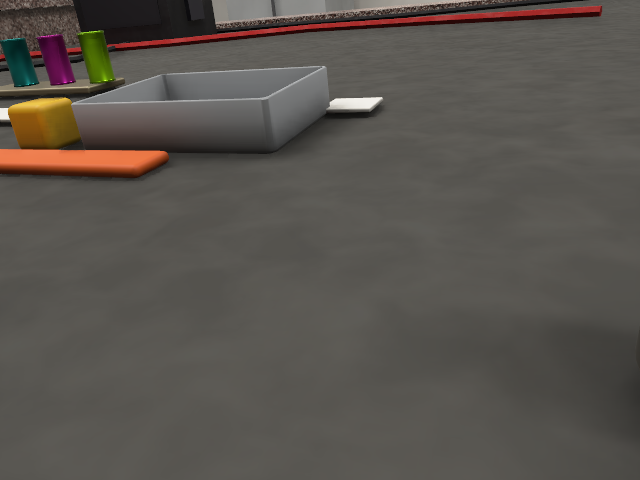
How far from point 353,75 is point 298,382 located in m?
0.742

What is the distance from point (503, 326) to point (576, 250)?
0.256 ft

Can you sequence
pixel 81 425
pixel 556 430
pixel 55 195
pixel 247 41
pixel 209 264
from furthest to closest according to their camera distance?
pixel 247 41 → pixel 55 195 → pixel 209 264 → pixel 81 425 → pixel 556 430

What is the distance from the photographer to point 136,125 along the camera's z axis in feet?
1.634

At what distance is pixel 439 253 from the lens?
264 mm

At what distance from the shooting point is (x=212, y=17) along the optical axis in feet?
7.250

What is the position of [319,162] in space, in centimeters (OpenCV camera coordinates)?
(0.0, -6.4, 42.8)

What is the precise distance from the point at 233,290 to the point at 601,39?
3.281ft

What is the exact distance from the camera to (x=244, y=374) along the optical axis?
0.193m

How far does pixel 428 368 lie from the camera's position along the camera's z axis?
18.6 cm

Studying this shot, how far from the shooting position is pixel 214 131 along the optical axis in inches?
18.55

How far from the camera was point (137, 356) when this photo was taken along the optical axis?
0.686ft

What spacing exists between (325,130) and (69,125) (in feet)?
0.918

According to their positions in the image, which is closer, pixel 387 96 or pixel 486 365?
pixel 486 365

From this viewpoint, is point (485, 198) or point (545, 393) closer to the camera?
point (545, 393)

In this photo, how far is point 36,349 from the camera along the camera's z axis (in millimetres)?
220

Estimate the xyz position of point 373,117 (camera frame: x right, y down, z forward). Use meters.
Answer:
(0.058, -0.132, 0.559)

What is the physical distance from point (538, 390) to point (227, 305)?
0.439ft

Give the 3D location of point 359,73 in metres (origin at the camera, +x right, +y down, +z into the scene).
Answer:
(0.066, -0.277, 0.866)

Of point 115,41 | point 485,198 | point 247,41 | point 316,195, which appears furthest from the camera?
point 115,41

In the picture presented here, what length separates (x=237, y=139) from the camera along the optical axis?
467 millimetres

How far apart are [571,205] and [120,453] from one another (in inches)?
10.47

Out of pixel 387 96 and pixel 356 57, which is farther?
pixel 356 57
